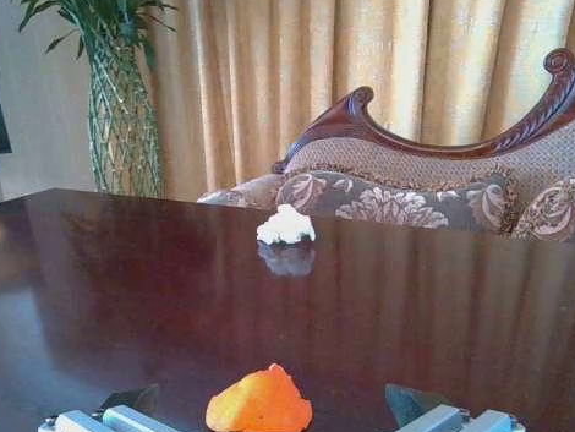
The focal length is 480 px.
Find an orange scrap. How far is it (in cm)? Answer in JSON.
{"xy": [258, 404], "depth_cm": 21.5}
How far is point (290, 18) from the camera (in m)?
2.139
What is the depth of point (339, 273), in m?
0.386
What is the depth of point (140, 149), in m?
2.074
